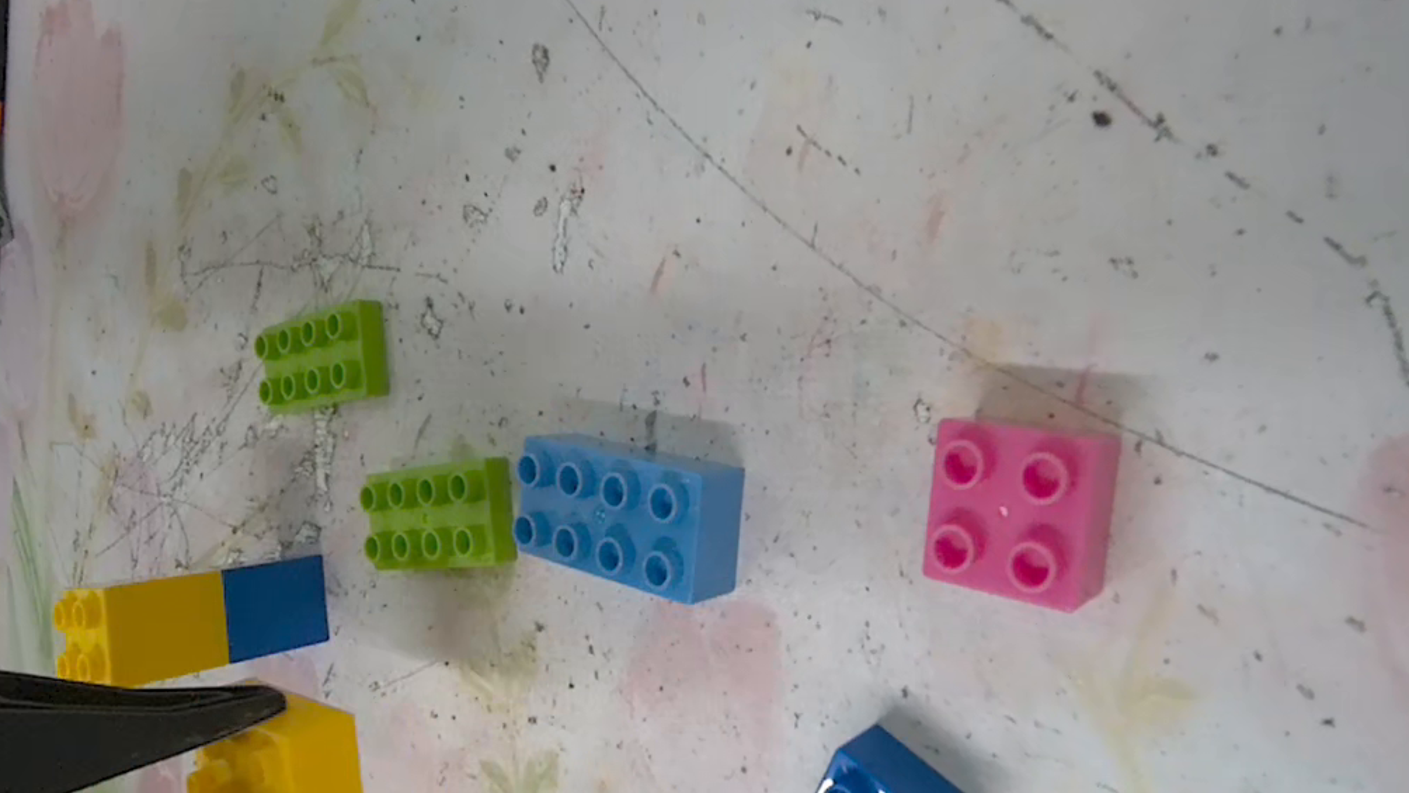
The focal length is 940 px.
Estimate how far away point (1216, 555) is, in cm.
18.4
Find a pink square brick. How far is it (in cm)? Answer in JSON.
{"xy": [1023, 487], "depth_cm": 18.1}
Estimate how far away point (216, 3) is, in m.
0.389
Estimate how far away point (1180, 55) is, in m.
0.182
